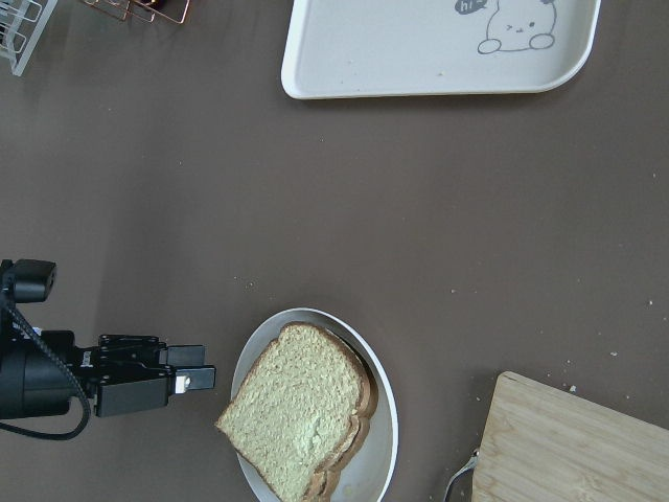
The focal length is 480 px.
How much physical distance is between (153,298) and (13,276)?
276 mm

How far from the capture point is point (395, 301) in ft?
1.401

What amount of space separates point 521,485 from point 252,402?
0.235 metres

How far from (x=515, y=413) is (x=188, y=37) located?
621 mm

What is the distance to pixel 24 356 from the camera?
1.280ft

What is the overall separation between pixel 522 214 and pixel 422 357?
0.141 m

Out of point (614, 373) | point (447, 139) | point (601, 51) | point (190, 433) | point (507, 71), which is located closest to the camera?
point (614, 373)

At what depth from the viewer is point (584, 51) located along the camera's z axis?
33.6 cm

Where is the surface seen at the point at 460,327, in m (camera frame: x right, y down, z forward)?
(0.100, 0.063, 0.388)

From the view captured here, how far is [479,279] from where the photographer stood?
0.381 meters

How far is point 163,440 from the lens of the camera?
622mm

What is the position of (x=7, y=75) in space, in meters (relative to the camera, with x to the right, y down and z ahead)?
(-0.771, -0.408, 1.130)

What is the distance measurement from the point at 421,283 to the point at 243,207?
251 mm

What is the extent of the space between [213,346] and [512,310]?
35.8 centimetres

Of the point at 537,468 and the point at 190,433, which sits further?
the point at 190,433

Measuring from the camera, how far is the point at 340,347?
410 millimetres

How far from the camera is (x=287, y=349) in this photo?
1.424 feet

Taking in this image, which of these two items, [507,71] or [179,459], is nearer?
[507,71]

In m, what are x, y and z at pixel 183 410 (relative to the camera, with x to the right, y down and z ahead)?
(-0.190, 0.200, 0.601)

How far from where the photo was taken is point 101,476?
0.707 metres

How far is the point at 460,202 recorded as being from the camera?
39.7 cm

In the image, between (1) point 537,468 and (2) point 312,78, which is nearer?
(1) point 537,468

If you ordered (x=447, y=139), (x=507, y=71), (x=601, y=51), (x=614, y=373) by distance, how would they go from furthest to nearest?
1. (x=447, y=139)
2. (x=507, y=71)
3. (x=601, y=51)
4. (x=614, y=373)
